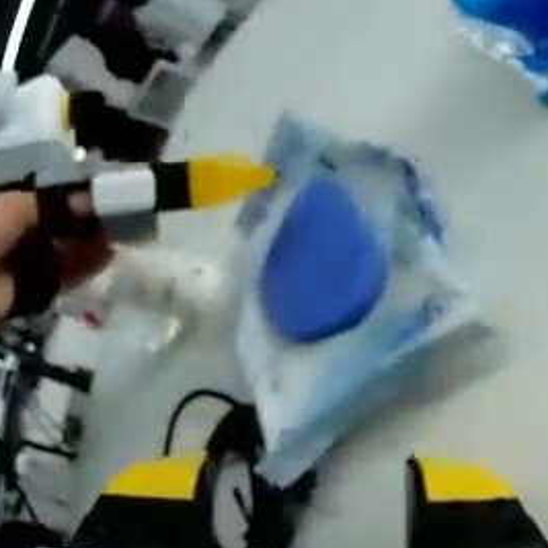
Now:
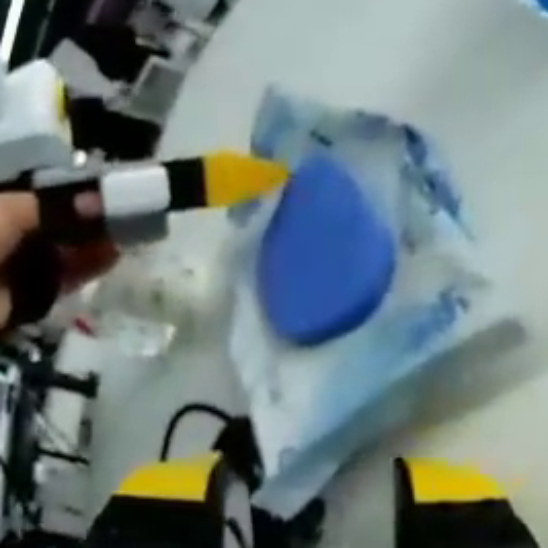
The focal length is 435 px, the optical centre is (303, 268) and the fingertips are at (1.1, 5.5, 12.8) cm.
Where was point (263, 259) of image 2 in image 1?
[268, 266]
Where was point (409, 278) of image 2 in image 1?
[398, 289]
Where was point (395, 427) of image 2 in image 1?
[381, 409]
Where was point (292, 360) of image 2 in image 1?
[292, 355]
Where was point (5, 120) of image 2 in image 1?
[14, 126]
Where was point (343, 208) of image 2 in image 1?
[344, 226]
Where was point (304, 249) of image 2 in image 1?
[307, 259]
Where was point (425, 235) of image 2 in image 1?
[414, 254]
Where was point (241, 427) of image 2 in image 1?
[243, 414]
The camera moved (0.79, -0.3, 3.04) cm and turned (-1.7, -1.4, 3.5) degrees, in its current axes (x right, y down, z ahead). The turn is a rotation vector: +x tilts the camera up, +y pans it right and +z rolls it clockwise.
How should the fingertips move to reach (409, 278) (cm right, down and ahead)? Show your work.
Same point in image 1: (398, 289)
Lens distortion: small
Without the rotation = (398, 289) rotated by (1.7, 1.4, -3.5) degrees = (410, 270)
Shift in y = 270 - 278 = -8 px, too small to triangulate
Depth ≈ 13.9 cm
Right of the camera = (x - centre x) × depth / focal length = (409 - 303) × 13.9 / 435 = 3.4 cm
Down from the camera = (y - centre y) × depth / focal length = (278 - 268) × 13.9 / 435 = 0.3 cm
From the fingertips = (right, down, depth) - fingertips = (3.4, 0.3, 13.9) - (1.1, 5.5, 12.8) = (2.3, -5.2, 1.1) cm
Between the fingers? no
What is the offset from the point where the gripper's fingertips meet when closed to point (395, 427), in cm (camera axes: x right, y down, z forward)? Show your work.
Same point in image 1: (381, 409)
Lens distortion: large, but it has little effect on this depth
Without the rotation = (381, 409) rotated by (1.7, 1.4, -3.5) degrees = (399, 390)
Shift in y = 390 - 427 = -37 px
Pixels from centre = 390 - 268 = 122 px
Depth = (focal length × move down - pixels from centre × move ahead) / shift = (435 × (-0.3) - 122 × 3.04) / (-37) = (-130.5 - 370.88) / (-37) = -501.38 / (-37) = 13.6 cm
Right of the camera ≈ 3.0 cm
Down from the camera ≈ 5.2 cm
From the fingertips = (right, down, depth) - fingertips = (3.0, 5.2, 13.6) - (1.1, 5.5, 12.8) = (1.9, -0.3, 0.8) cm
Between the fingers? maybe
